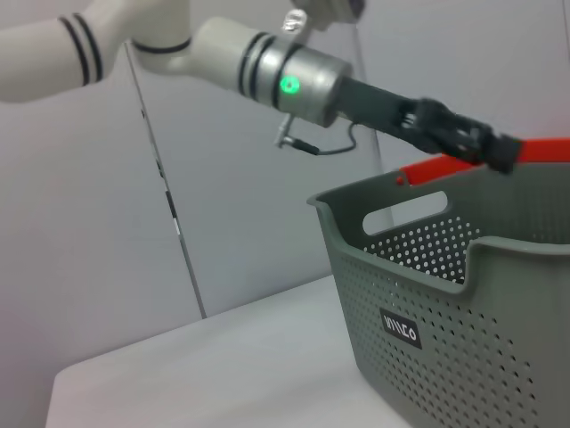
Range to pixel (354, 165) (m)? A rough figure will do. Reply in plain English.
The camera is 0.94 metres from pixel (354, 165).
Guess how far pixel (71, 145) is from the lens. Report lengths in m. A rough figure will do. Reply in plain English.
I'd estimate 0.80 metres.
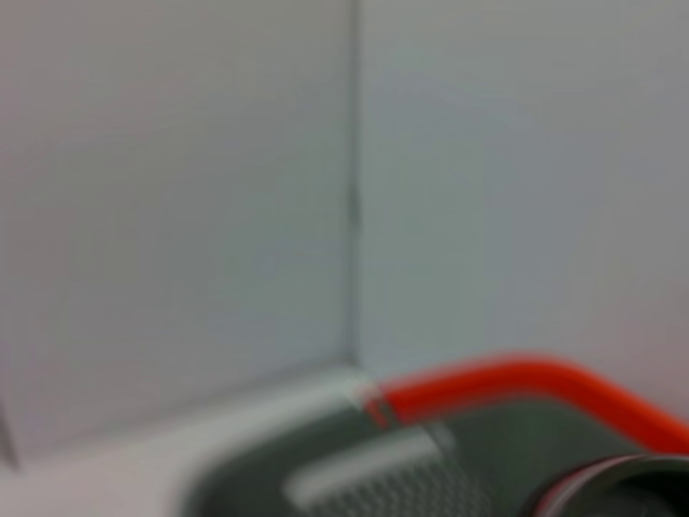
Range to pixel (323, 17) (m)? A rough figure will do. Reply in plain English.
The camera is 0.62 metres from pixel (323, 17).
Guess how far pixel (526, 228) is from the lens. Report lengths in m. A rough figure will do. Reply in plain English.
I'd estimate 0.50 metres.
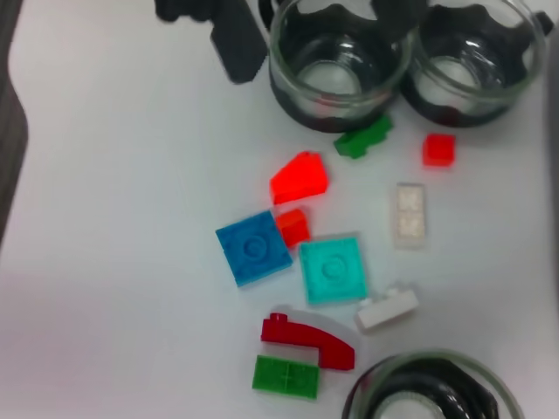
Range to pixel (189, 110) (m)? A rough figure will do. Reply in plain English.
The camera is 0.32 metres from pixel (189, 110).
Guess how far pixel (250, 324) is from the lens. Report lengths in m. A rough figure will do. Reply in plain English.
I'd estimate 0.28 metres.
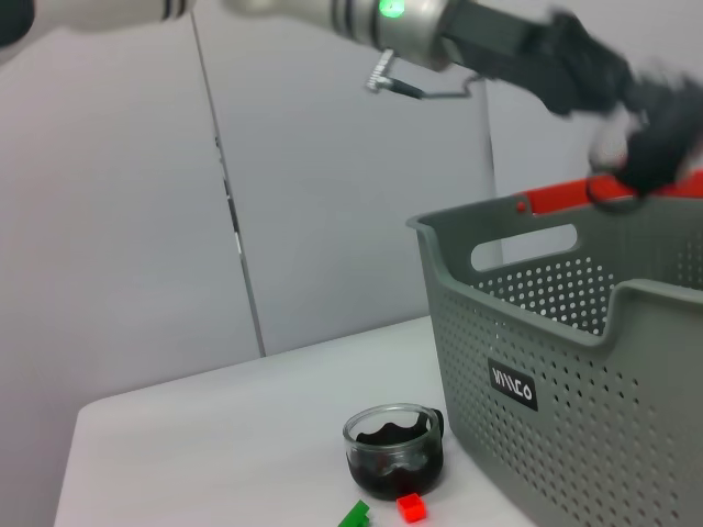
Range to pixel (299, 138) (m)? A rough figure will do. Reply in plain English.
The camera is 0.86 metres from pixel (299, 138).
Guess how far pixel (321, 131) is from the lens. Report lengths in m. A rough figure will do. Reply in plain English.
I'd estimate 0.87 metres.
